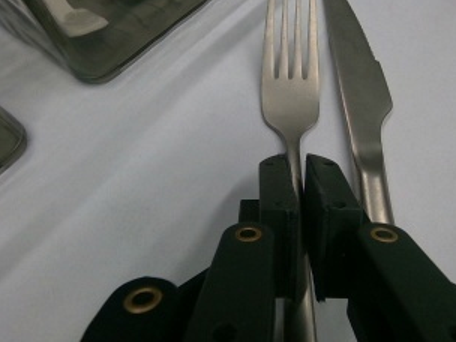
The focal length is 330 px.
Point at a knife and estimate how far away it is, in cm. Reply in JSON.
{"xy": [360, 104], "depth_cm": 13.1}
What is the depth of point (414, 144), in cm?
12.7
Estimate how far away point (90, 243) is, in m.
0.107
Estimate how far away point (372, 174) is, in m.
0.116
